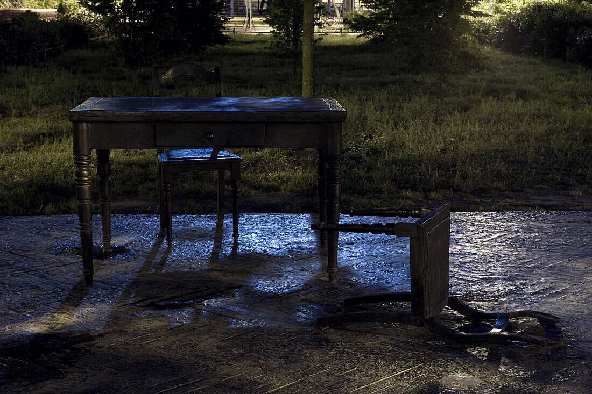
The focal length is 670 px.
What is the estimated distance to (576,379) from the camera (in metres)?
2.79

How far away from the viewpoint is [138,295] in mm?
3914

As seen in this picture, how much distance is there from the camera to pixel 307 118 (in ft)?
12.9

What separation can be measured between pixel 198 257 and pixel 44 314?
1.31 m

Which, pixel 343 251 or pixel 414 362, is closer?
pixel 414 362

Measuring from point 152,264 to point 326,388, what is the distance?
6.93 feet

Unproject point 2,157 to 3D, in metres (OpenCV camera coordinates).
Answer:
(-3.67, -0.49, 8.45)

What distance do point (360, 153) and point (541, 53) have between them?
1426 centimetres

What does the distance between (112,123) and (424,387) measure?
229 cm

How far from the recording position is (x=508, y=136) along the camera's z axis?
9750mm

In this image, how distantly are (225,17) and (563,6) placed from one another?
10498mm

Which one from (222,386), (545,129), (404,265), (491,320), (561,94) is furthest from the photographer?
(561,94)

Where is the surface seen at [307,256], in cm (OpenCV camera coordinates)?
(8, 42, 473)

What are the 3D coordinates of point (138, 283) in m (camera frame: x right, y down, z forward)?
(-0.97, 0.53, 4.14)

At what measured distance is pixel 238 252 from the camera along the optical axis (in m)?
4.83

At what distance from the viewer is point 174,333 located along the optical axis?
10.9 feet

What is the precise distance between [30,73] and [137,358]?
13.1 meters

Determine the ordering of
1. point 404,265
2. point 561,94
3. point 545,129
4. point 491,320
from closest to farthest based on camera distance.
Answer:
point 491,320, point 404,265, point 545,129, point 561,94

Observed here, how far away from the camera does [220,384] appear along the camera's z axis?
9.09ft

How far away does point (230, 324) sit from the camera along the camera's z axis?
136 inches

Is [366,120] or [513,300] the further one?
[366,120]

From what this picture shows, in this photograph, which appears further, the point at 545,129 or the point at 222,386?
the point at 545,129

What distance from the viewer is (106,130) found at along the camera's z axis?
391 cm
